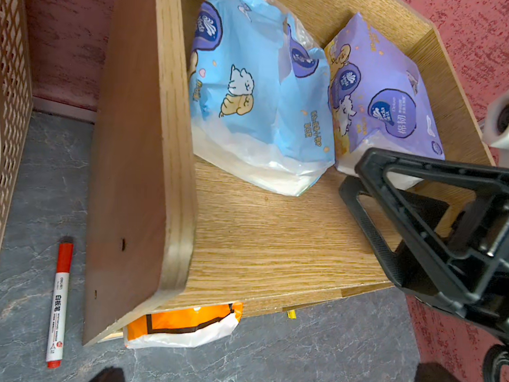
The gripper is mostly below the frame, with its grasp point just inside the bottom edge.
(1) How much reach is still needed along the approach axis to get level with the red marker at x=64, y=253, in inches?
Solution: ~10.9 in
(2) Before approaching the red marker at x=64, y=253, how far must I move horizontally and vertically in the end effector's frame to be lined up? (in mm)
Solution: left: 277 mm; down: 149 mm
